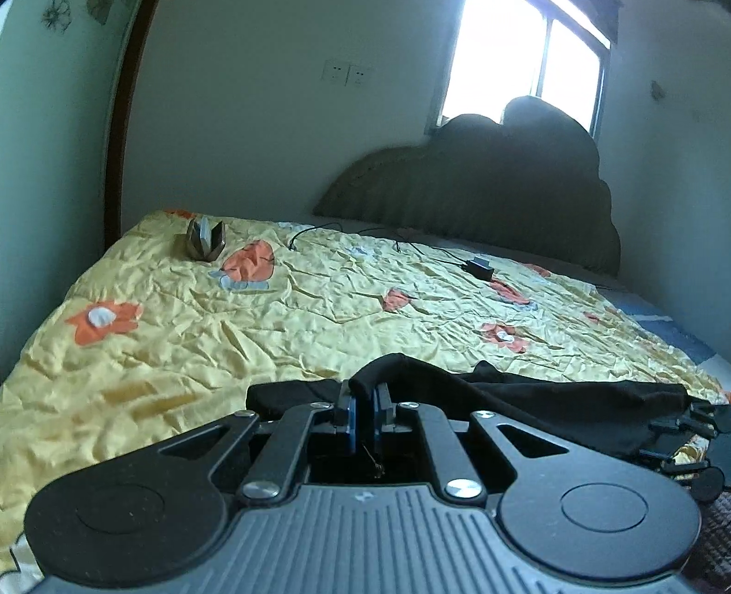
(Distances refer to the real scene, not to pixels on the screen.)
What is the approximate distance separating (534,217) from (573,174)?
0.39 metres

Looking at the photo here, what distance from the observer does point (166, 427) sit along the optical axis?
22.2 centimetres

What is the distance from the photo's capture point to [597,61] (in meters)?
1.37

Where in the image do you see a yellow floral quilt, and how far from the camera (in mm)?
(273, 312), 439 mm

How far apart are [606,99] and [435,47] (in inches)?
50.30

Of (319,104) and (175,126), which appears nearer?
(175,126)

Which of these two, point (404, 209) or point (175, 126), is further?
point (404, 209)

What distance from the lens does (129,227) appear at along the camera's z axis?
103.4 centimetres

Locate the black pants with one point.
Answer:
(527, 394)

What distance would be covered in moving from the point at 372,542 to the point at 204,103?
4.176ft

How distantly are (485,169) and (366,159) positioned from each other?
531mm

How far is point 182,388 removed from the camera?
264 mm

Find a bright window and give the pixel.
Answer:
(527, 58)

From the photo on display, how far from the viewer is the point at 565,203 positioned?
158.4 cm

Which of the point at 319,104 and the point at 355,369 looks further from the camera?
the point at 319,104

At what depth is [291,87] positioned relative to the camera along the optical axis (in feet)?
3.39

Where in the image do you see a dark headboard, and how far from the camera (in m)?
(482, 201), 1.407 m

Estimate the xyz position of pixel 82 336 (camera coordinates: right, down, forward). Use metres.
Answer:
(-0.292, 0.039, 0.268)

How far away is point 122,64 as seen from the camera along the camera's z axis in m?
0.73

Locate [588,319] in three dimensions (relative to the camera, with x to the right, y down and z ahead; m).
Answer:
(0.574, 0.055, 0.757)

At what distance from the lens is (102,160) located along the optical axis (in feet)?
2.75
